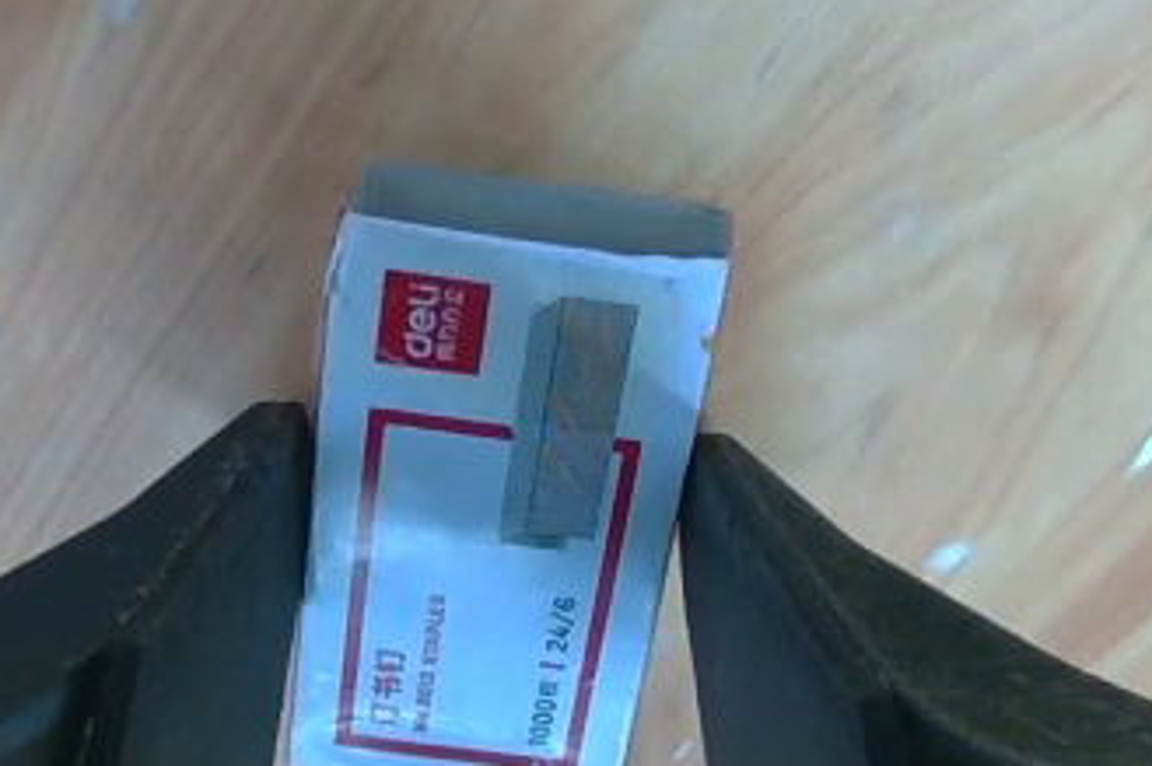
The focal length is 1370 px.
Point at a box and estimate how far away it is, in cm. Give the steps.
Location: (516, 323)
Opposite edges: (318, 462), (675, 515)
Size in the image = sqrt((675 - 318)^2 + (515 - 462)^2) = 361 px
Real size ≈ 3.6 cm
Distance from the camera = focal length * real size / size in the image = 1370 * 3.6 / 361 = 13.7 cm
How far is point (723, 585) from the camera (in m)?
0.119
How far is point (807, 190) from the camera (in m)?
0.140
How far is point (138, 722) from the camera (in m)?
0.085
